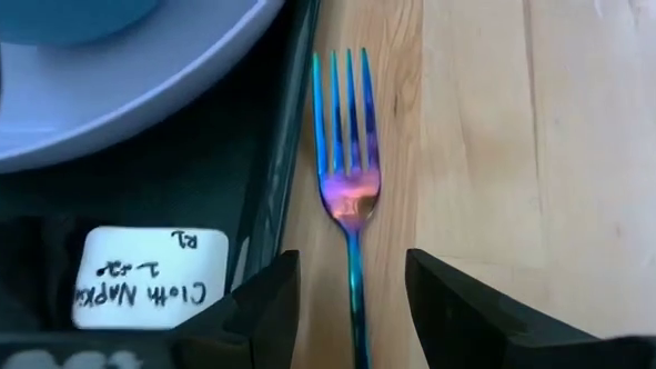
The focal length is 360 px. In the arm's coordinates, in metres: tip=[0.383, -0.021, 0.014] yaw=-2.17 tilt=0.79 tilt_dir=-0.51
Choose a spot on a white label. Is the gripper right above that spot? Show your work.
White label: pixel (150, 293)
Spot straight below the gripper: (357, 278)
Error right in the image ≈ -0.065 m
Error up in the image ≈ -0.007 m
Image right, in the arm's axes = (cos(yaw), sin(yaw)) = (cos(-2.17), sin(-2.17)) = (-0.564, -0.826)
Image up, in the arm's axes = (-sin(yaw), cos(yaw)) = (0.826, -0.564)
Move = error right × image right + error up × image up = -0.065 × (-0.564, -0.826) + (-0.007) × (0.826, -0.564) = (0.031, 0.058) m
Target = tip + move = (0.383, -0.021) + (0.031, 0.058) = (0.414, 0.037) m
Length of the move = √(0.031² + 0.058²) = 0.066 m
Lined up (within 0.02 m)? 0.066 ≥ 0.02, so no
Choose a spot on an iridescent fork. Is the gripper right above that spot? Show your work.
Iridescent fork: pixel (352, 211)
Spot straight below the gripper: (357, 278)
Error right in the image ≈ -0.001 m
Error up in the image ≈ 0.024 m
Image right, in the arm's axes = (cos(yaw), sin(yaw)) = (cos(-2.17), sin(-2.17)) = (-0.564, -0.826)
Image up, in the arm's axes = (-sin(yaw), cos(yaw)) = (0.826, -0.564)
Move = error right × image right + error up × image up = -0.001 × (-0.564, -0.826) + 0.024 × (0.826, -0.564) = (0.020, -0.013) m
Target = tip + move = (0.383, -0.021) + (0.020, -0.013) = (0.403, -0.034) m
Length of the move = √(0.020² + (-0.013)²) = 0.024 m
Lined up (within 0.02 m)? 0.024 ≥ 0.02, so no
